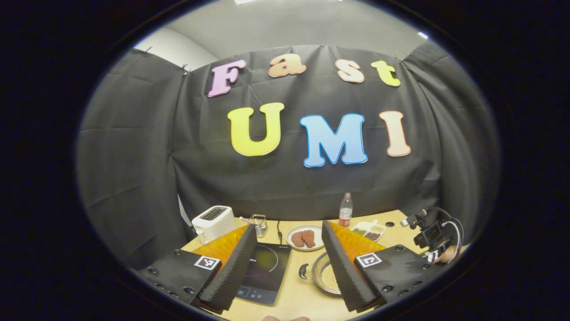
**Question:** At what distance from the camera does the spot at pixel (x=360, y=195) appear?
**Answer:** 726 millimeters

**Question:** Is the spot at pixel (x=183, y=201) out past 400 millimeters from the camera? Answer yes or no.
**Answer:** Yes

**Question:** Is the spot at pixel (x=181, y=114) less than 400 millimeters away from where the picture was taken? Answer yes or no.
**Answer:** No

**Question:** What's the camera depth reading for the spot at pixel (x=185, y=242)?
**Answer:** 759 millimeters

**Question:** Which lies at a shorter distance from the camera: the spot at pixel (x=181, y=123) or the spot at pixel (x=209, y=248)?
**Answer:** The spot at pixel (x=209, y=248)

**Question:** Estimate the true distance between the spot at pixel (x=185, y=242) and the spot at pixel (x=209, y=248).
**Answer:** 1206 millimeters

